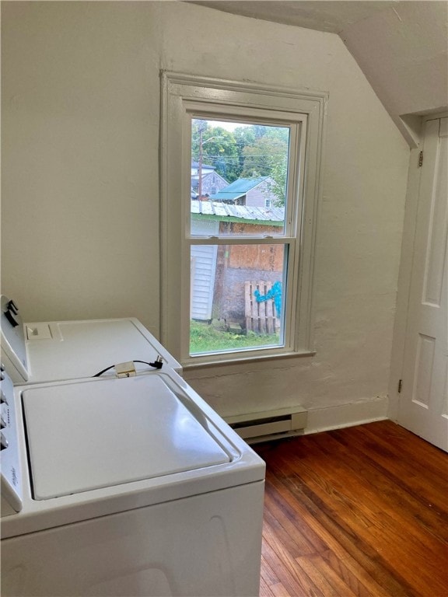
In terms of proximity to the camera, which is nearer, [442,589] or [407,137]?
[442,589]

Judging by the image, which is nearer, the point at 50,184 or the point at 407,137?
the point at 50,184

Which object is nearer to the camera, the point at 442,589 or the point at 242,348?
the point at 442,589

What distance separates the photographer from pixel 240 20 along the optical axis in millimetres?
2326

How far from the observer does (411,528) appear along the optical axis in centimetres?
209

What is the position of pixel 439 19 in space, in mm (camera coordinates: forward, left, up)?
(2084, -969, 1256)

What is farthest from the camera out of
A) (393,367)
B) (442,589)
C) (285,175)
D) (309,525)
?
(393,367)

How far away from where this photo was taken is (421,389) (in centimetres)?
293

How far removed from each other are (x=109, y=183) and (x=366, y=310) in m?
1.77

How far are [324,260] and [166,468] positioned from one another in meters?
2.06

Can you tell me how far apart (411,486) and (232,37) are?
2467 mm

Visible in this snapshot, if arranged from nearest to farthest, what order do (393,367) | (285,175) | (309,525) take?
(309,525)
(285,175)
(393,367)

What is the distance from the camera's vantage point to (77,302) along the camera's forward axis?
7.31 ft

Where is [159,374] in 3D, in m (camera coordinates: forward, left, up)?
(1.42, 0.20, -0.23)

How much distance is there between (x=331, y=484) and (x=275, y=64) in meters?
2.21

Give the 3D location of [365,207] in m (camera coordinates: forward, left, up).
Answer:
(2.83, -0.86, 0.56)

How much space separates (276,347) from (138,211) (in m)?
1.17

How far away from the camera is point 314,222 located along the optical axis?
2.69 metres

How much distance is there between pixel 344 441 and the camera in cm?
286

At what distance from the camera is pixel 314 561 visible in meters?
1.88

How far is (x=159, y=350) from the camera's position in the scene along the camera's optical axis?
1687mm

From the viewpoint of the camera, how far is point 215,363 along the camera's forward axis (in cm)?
259

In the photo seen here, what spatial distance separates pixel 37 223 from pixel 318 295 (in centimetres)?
162
